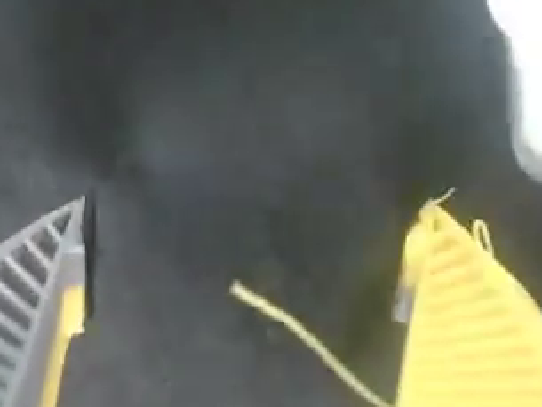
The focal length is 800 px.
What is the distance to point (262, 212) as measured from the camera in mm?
142

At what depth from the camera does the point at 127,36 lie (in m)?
0.129

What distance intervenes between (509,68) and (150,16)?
0.196ft

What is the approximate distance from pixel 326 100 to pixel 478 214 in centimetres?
3.6

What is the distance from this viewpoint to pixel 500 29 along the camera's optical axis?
0.132 m

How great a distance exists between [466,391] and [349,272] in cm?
5.4

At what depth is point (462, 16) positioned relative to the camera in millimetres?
131

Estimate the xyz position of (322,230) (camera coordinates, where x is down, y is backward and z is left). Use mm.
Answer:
(5, -145, -9)

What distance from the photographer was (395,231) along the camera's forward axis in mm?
147

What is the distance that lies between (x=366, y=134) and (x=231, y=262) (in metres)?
0.034

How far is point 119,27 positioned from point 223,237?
0.042 metres

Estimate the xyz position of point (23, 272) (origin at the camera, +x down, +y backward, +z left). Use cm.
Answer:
(1.0, -11.0, 3.4)

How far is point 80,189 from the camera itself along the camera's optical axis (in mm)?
139

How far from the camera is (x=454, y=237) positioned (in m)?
0.126

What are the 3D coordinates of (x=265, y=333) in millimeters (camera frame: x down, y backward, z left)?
(24, -155, 1)

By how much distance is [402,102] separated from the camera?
0.135 m

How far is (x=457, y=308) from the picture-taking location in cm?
11.1
